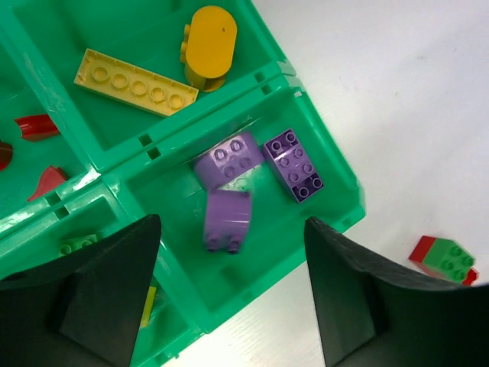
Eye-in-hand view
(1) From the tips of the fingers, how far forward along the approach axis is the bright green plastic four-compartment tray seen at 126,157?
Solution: Depth-wise, along the approach, the bright green plastic four-compartment tray seen at 126,157 lies in front of the fingers by 4.9 cm.
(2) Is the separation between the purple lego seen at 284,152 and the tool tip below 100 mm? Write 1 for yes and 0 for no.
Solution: 0
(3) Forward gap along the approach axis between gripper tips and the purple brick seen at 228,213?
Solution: The axial distance from the jaws to the purple brick seen at 228,213 is 4.5 cm.
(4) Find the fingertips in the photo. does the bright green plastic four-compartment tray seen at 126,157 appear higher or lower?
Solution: The bright green plastic four-compartment tray seen at 126,157 is higher in the photo.
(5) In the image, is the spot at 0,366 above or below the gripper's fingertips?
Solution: In the image, the spot at 0,366 is below the gripper's fingertips.
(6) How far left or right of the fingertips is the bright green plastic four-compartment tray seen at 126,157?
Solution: The TCP must translate sideways to align with the bright green plastic four-compartment tray seen at 126,157, by 6.6 cm left.
